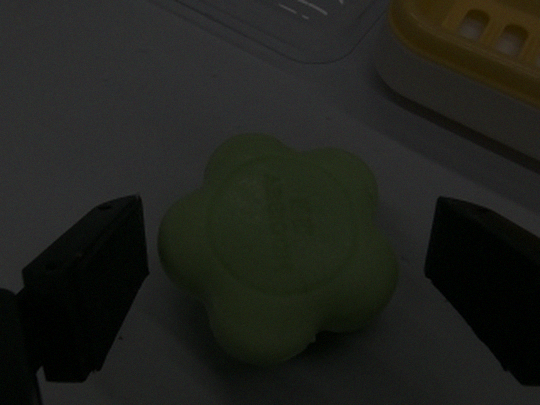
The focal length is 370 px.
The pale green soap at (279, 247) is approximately 6 centimeters in width.
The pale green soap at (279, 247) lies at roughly 9 centimeters from the camera.
